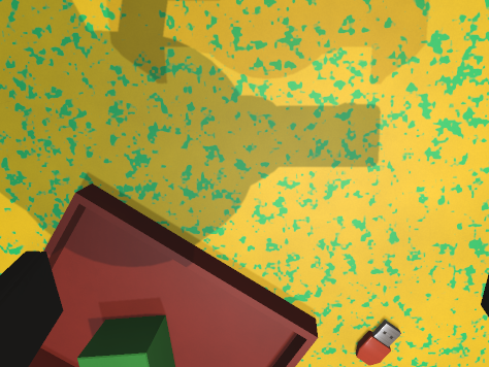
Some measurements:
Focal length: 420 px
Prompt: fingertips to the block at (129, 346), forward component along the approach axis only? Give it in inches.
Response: About 3.6 in

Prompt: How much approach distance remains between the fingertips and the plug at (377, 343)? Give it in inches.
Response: About 4.3 in

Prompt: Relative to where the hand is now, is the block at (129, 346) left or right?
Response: Left

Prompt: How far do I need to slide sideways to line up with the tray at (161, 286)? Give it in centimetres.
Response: Left: 6.6 cm

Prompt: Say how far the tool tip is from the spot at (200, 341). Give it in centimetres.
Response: About 18.9 cm

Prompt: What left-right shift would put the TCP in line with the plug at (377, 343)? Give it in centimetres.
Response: Right: 6.6 cm

